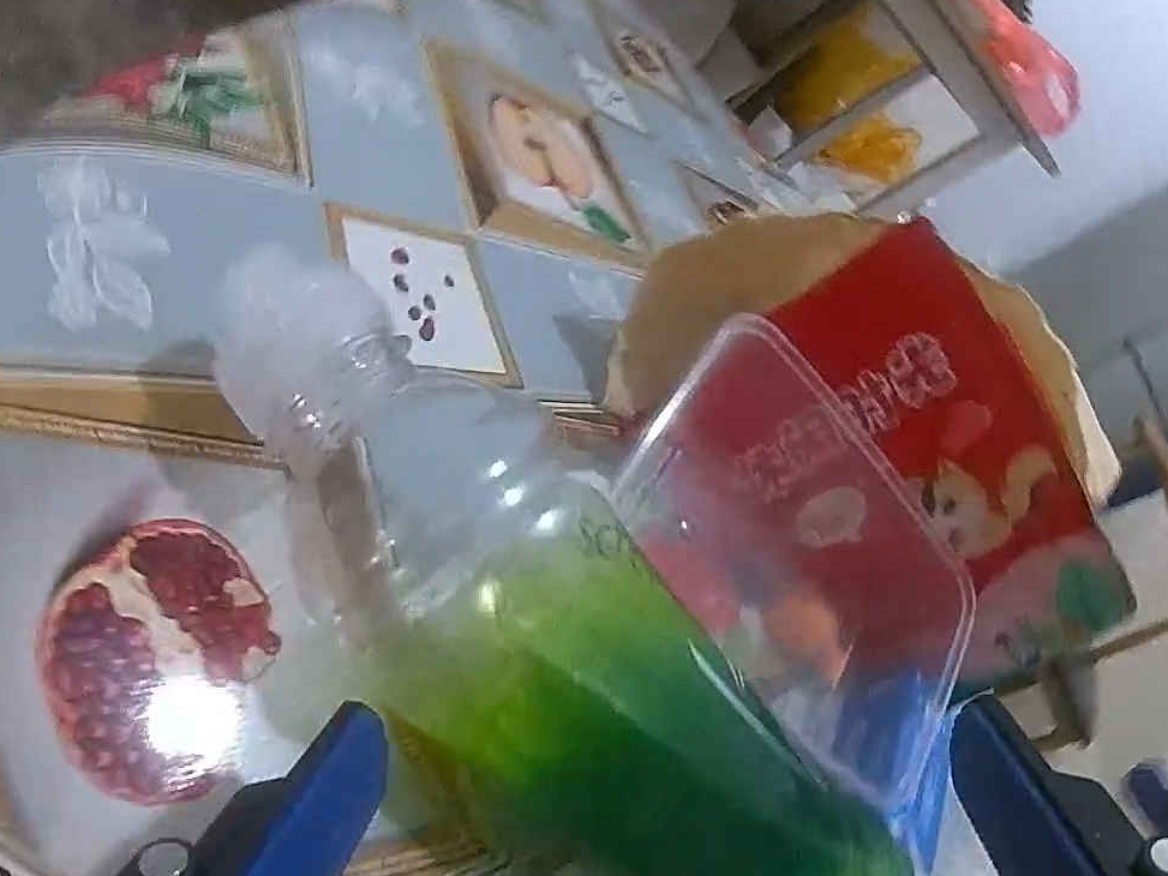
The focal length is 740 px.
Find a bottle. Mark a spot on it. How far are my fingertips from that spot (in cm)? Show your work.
Where the fingertips would meet: pixel (669, 704), depth ≈ 13.1 cm
Bottle: pixel (510, 625), depth ≈ 12.8 cm
Forward = object depth - fingertip depth = 12.8 - 13.1 = -0.3 cm
Right of the fingertips ≈ -2.8 cm
Down from the fingertips ≈ -1.4 cm
Distance = √(forward² + right² + down²) = √((-0.3)² + (-2.8)² + (-1.4)²) = 3.1 cm
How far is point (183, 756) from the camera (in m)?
0.119
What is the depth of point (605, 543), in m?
0.141
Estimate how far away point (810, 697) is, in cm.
30.6
